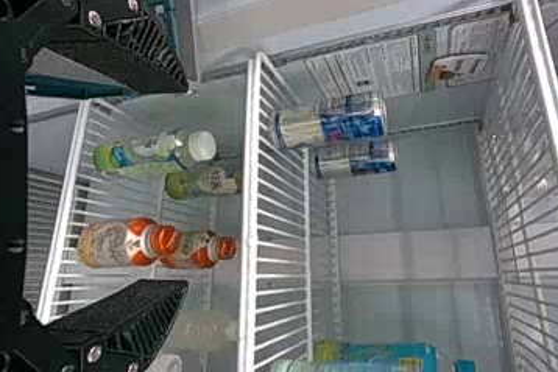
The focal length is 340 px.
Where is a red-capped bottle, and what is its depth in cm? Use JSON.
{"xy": [119, 243], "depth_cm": 42.7}
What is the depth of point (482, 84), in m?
0.494
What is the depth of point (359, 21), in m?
0.376
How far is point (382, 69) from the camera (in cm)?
46.0
